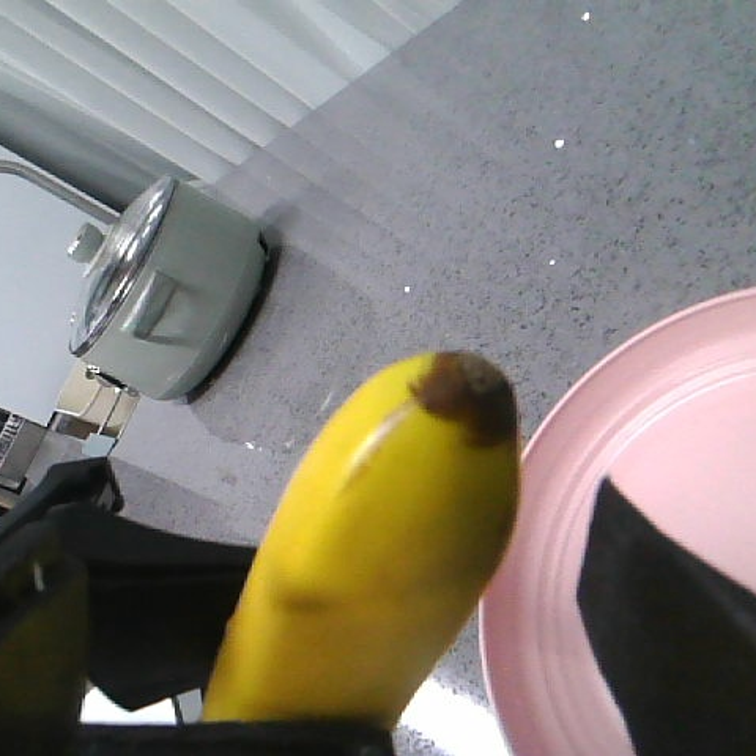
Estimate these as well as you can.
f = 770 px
**Question:** how wide the banana at [381, 550] is (centimeters)?
**Answer:** Approx. 3.6 centimeters

**Question:** Distance of the banana at [381, 550] relative to the plate at [700, 413] (centimeters)?
**Answer:** Approx. 22.9 centimeters

**Question:** how far away is the plate at [700, 413] from the camera in this shot
[centimeters]
**Answer:** Approx. 30.1 centimeters

